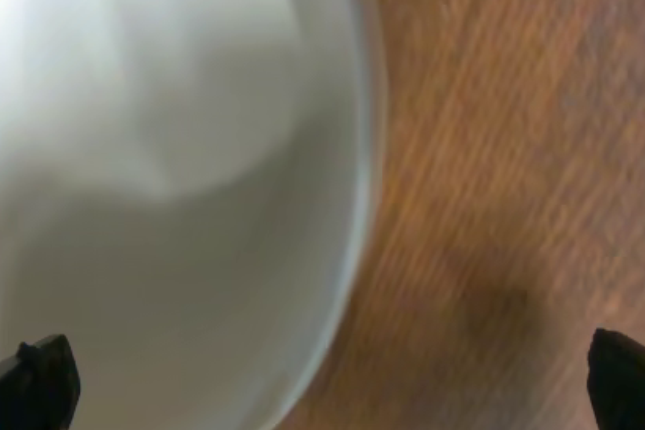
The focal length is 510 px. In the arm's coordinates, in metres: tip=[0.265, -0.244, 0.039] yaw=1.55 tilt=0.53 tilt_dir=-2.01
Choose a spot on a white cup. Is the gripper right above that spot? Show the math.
White cup: pixel (103, 52)
Spot straight below the gripper: (410, 269)
Error right in the picture ~ -0.112 m
Error up in the picture ~ 0.057 m
Picture right, in the arm's axes = (cos(yaw), sin(yaw)) = (cos(1.55), sin(1.55)) = (0.021, 1.000)
Picture up, in the arm's axes = (-sin(yaw), cos(yaw)) = (-1.000, 0.021)
Move = error right * picture right + error up * picture up = -0.112 * (0.021, 1.000) + 0.057 * (-1.000, 0.021) = (-0.059, -0.111) m
Target = tip + move = (0.265, -0.244) + (-0.059, -0.111) = (0.206, -0.355) m
Length of the move = sqrt((-0.059)**2 + (-0.111)**2) = 0.126 m
Lined up (within 0.02 m)? 0.126 >= 0.02, so no
